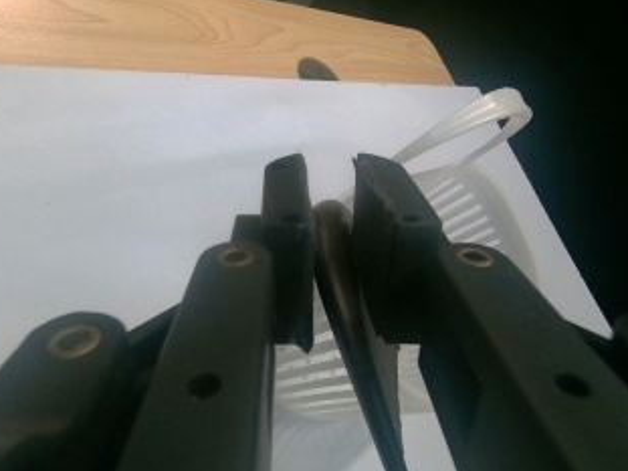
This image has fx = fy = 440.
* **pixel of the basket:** (467, 199)
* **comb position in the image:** Not in this picture.
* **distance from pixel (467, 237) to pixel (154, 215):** 6.6 in.
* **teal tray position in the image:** Not in view.
